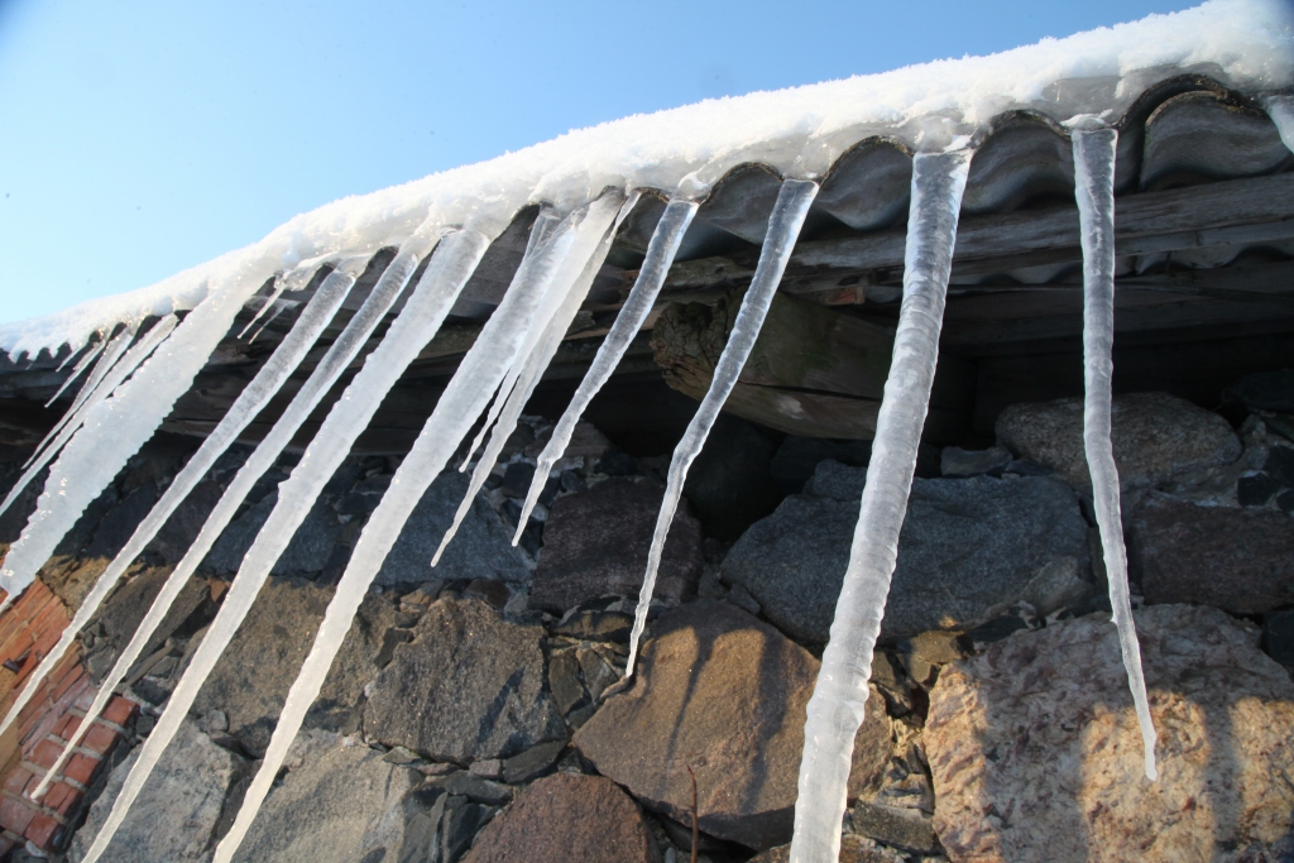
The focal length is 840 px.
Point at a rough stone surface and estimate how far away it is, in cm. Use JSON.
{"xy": [933, 554], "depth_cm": 122.7}
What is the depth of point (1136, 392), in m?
1.249
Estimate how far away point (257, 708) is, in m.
1.566
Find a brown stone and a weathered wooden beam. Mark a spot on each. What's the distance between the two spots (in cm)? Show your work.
Brown stone: at (722, 725), depth ≈ 123.3 cm
Weathered wooden beam: at (795, 368), depth ≈ 112.5 cm
Difference across the image ≈ 52.5 cm
Depth difference = 123.3 − 112.5 = 10.8 cm
Total distance = √(difference across the image² + depth difference²) = √(52.5² + 10.8²) = 53.6 cm
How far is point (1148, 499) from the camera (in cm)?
118.4
